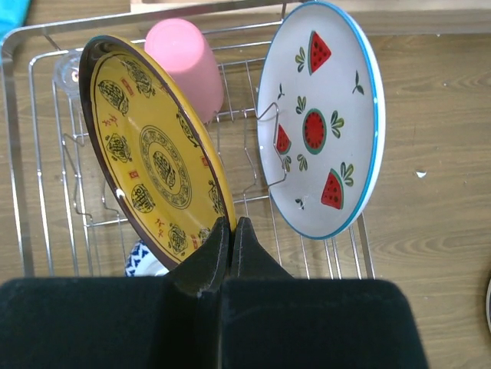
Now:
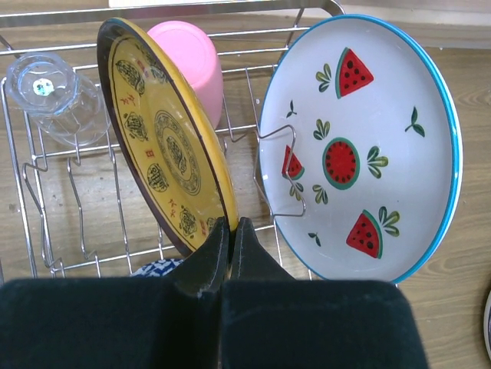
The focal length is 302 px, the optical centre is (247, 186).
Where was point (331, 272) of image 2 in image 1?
[311, 230]
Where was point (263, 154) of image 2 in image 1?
[260, 134]
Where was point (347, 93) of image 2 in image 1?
[315, 69]
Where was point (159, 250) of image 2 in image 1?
hidden
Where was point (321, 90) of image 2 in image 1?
[299, 70]
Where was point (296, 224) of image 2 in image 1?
[286, 192]
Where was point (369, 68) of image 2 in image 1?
[328, 45]
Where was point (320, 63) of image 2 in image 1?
[297, 47]
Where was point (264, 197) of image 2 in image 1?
[262, 172]
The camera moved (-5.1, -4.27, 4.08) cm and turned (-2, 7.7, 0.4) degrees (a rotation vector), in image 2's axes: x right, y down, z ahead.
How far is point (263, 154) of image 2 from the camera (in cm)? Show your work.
Same point in image 1: (260, 134)
Lens distortion: small
Corrected for the turn = (260, 134) rotated by (2, -7.7, -0.4) degrees = (219, 123)
Shift in x = 219 - 263 = -44 px
Pixels from centre = 219 - 247 = -28 px
Depth = (focal length · move right - pixels from centre · move ahead) / shift = (302 · (-5.1) - (-28) · 4.08) / (-44) = (-1540.2 - (-114.24)) / (-44) = -1425.96 / (-44) = 32.4 cm
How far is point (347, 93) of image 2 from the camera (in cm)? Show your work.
Same point in image 1: (315, 69)
Lens distortion: small
Corrected for the turn = (315, 69) rotated by (2, -7.7, -0.4) degrees = (273, 59)
Shift in x = 273 - 347 = -74 px
Pixels from centre = 273 - 247 = 26 px
Depth = (focal length · move right - pixels from centre · move ahead) / shift = (302 · (-5.1) - 26 · 4.08) / (-74) = (-1540.2 - 106.08) / (-74) = -1646.28 / (-74) = 22.2 cm
